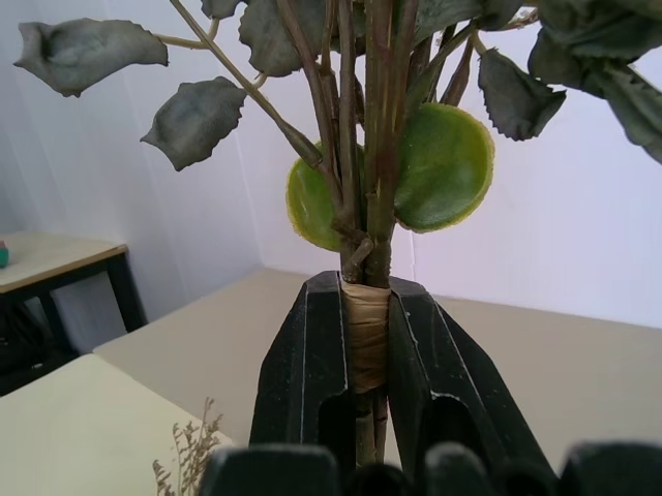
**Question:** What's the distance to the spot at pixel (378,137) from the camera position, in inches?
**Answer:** 3.2

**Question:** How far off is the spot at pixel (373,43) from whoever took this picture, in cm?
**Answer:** 7.7

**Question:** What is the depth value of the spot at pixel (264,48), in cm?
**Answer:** 9.3

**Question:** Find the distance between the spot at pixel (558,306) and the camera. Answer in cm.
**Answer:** 54.5

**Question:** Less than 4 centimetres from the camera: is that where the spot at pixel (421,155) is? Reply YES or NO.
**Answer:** NO.

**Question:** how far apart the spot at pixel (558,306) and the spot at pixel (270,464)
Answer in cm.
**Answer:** 59.4

